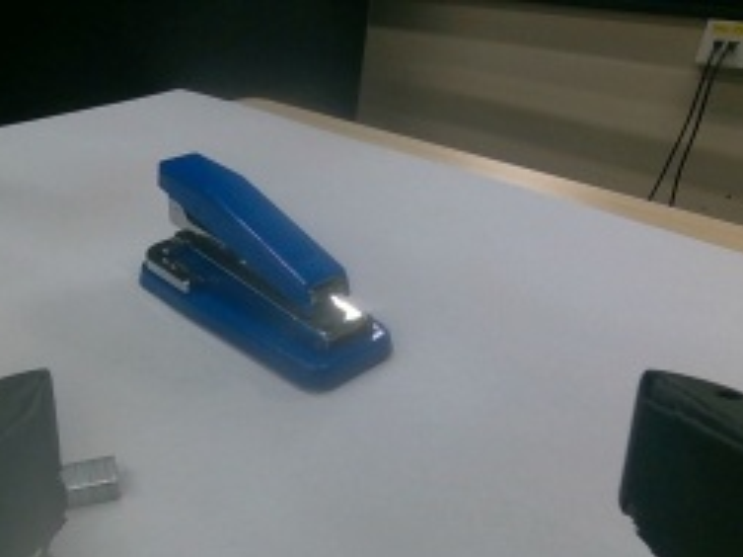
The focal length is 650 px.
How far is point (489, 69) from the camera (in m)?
1.451
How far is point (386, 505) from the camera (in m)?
0.204
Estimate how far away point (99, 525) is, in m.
0.198
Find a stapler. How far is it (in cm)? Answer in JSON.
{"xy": [241, 274], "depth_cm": 28.5}
